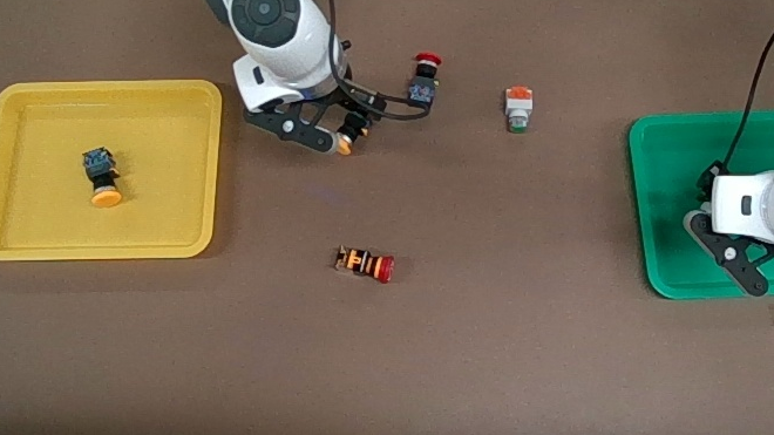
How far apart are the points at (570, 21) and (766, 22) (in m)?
0.302
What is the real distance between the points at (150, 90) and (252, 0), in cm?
46.4
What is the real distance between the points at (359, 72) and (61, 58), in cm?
45.4
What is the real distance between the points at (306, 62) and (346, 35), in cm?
39.8
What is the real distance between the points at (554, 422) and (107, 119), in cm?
76.1
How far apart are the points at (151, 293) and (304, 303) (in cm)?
20.9
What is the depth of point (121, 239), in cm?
106.8
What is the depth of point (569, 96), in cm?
114.2
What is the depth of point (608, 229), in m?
1.075
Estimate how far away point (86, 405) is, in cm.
99.8
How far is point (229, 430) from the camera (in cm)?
99.0
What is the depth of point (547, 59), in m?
1.163
